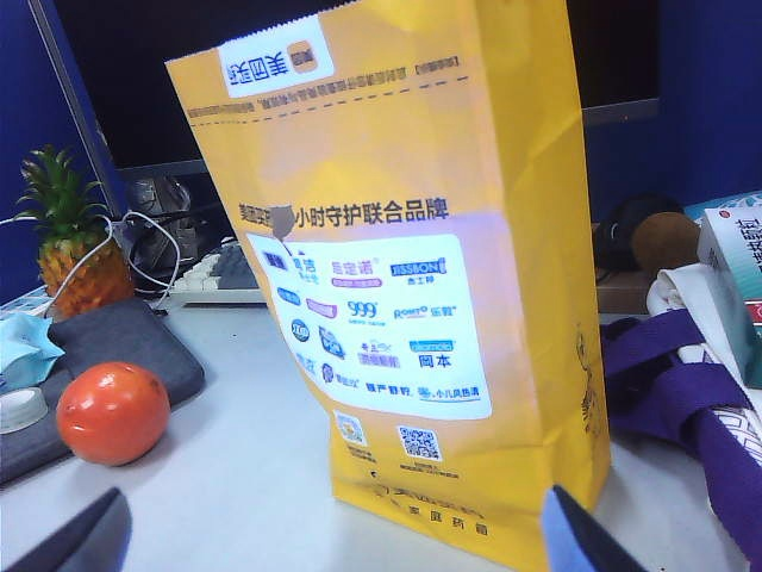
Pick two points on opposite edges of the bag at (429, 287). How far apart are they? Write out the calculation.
Real size: about 16.2 cm
Edge pixels: (270, 310), (592, 265)
Apparent size = sqrt((592 - 270)^2 + (310 - 265)^2) = 325 px
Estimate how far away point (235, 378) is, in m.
0.527
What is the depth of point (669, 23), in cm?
53.3
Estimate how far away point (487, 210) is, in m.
0.187
